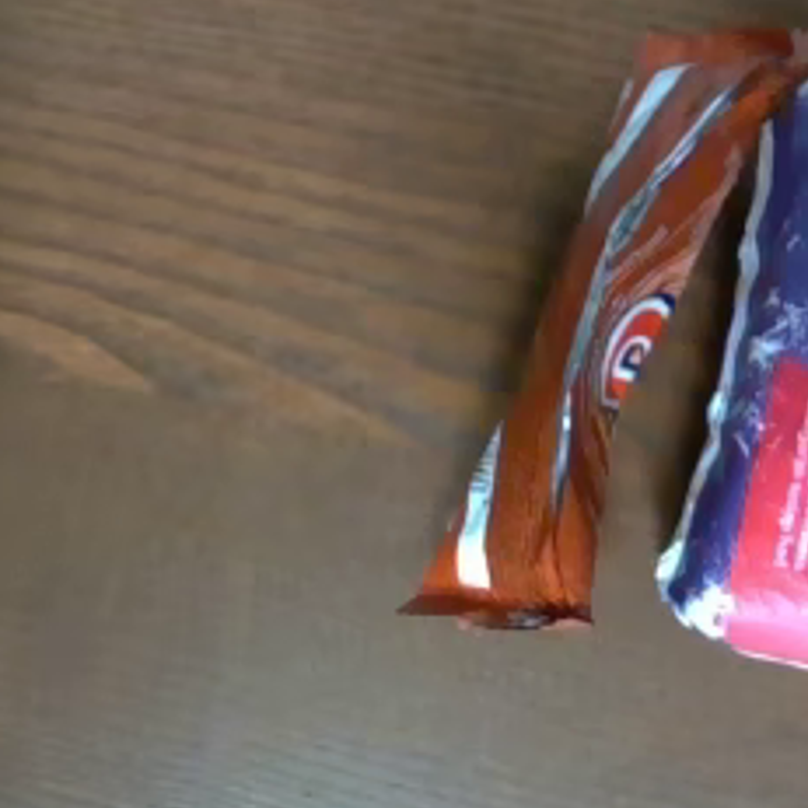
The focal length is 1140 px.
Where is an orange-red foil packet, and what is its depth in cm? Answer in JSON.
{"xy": [711, 82], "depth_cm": 28.6}
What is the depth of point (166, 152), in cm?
33.5
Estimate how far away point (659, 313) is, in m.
0.299
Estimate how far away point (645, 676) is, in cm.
30.5
